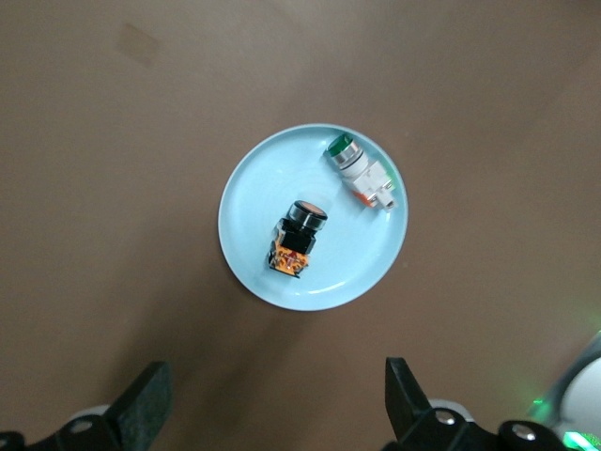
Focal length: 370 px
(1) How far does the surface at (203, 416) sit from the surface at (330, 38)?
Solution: 0.411 metres
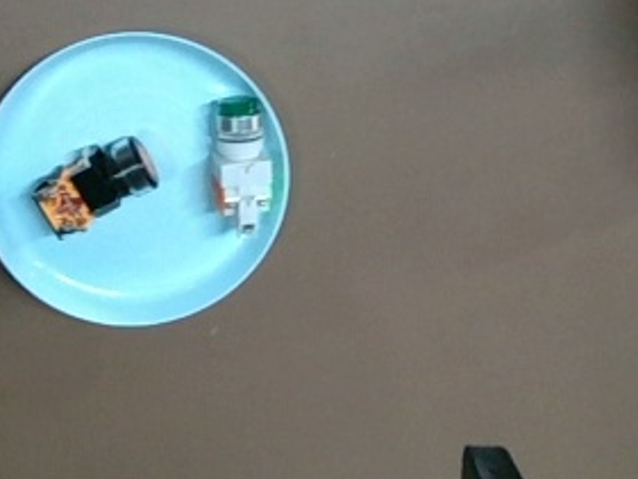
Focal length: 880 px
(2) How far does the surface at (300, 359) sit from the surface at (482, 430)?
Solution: 0.155 metres
